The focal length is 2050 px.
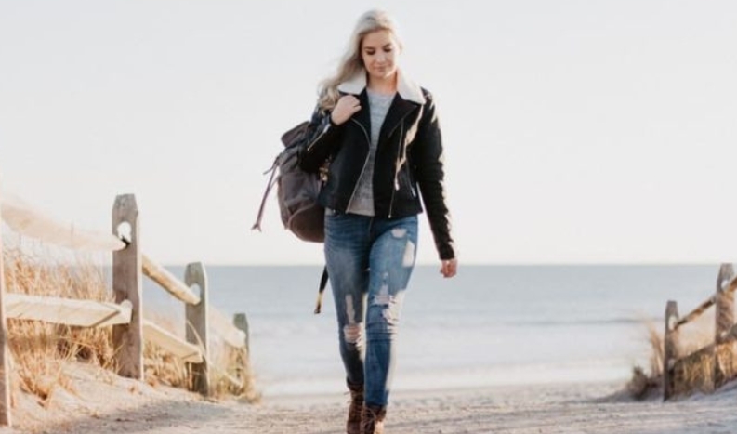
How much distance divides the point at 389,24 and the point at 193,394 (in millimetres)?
7045

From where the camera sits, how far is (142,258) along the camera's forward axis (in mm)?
14102

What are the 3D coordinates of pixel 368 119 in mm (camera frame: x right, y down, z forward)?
(0, -416, 8760)

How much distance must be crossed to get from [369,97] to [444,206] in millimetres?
617

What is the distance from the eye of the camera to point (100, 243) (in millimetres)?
12585

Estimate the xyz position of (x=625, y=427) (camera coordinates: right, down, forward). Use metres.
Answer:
(1.28, 1.05, 10.23)

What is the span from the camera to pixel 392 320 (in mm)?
8665

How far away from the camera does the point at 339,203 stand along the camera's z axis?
8794mm

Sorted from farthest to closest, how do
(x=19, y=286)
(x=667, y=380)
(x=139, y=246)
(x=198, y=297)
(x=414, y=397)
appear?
(x=414, y=397), (x=667, y=380), (x=198, y=297), (x=139, y=246), (x=19, y=286)

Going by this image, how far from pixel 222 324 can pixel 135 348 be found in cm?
440

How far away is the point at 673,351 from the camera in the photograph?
1978 centimetres

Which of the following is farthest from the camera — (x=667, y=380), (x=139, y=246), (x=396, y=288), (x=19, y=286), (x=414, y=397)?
(x=414, y=397)

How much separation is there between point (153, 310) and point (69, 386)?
5.09 metres

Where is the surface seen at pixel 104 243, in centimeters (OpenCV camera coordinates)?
(-164, 17, 1274)

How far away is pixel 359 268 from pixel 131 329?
16.2 feet

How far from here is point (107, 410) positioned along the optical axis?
1166cm

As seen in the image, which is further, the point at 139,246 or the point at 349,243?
the point at 139,246

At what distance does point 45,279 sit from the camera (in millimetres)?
12038

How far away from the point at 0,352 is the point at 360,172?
5.96 ft

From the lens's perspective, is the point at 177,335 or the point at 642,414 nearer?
the point at 642,414

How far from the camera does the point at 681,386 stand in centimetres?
1884

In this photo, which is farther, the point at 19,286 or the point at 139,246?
the point at 139,246

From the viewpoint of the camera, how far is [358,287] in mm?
9034
